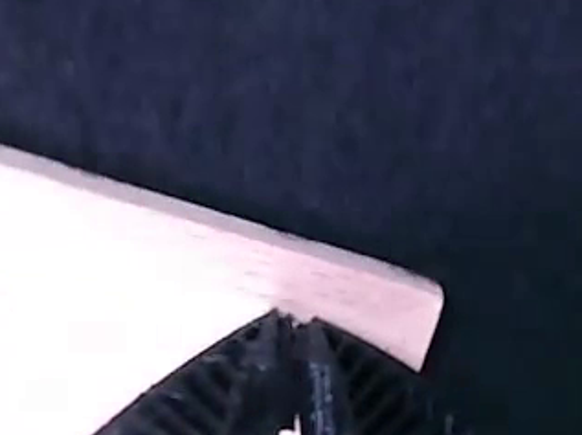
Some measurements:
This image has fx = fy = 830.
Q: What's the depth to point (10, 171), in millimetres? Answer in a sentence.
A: Point (10, 171) sits 114 mm from the camera.
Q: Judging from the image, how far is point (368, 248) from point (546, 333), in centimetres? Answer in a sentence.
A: The segment joining point (368, 248) and point (546, 333) has a length of 3 cm.
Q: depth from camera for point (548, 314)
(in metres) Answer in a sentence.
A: Looking through the camera, point (548, 314) is about 0.12 m away.
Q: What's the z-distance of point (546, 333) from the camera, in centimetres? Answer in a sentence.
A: Point (546, 333) lies at roughly 12 cm from the camera.
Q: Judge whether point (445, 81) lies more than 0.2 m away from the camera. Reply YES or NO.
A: NO
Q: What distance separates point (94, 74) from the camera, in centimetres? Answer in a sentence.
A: The z-distance from the camera to point (94, 74) is 11 cm.
